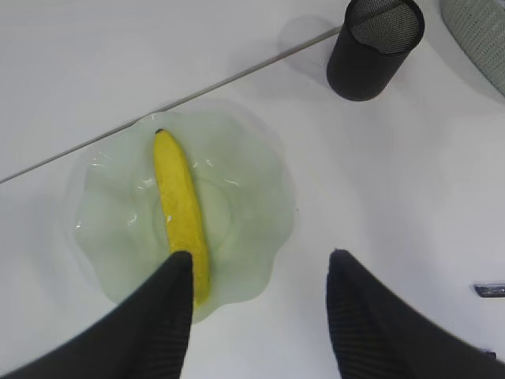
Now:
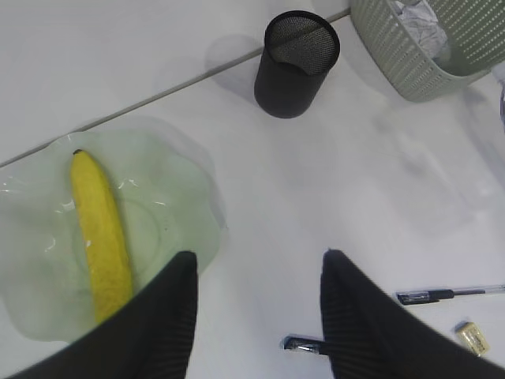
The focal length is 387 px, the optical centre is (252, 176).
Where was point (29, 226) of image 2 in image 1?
[115, 199]
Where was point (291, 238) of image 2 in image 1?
[363, 223]
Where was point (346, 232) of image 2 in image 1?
[421, 220]
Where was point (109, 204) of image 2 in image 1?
[187, 181]
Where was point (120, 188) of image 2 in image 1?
[194, 167]
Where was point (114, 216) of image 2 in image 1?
[191, 194]
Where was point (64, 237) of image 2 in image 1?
[145, 212]
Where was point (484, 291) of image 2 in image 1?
out of view
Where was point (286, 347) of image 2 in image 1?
hidden
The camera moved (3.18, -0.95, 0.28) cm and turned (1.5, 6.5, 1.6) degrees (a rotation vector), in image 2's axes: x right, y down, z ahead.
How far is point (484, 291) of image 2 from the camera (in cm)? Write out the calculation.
Same point in image 1: out of view, so can't triangulate
Depth by eye ≈ 47.2 cm
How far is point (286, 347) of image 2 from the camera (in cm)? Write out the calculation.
Same point in image 1: hidden, so can't triangulate
Depth by eye ≈ 42.1 cm
